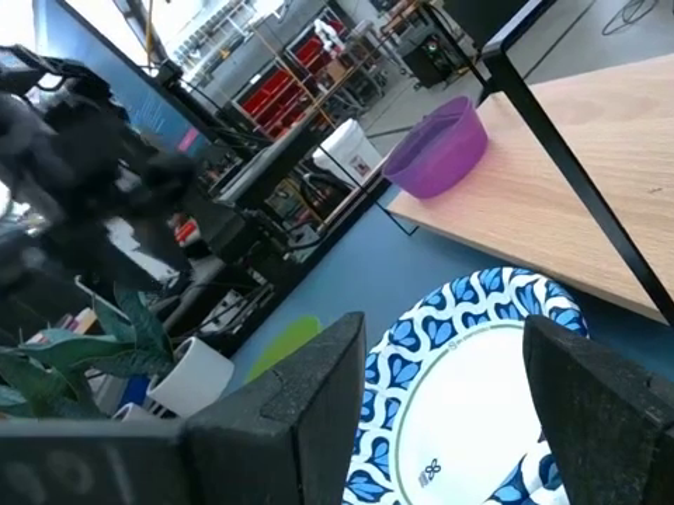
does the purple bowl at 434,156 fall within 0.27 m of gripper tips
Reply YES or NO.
NO

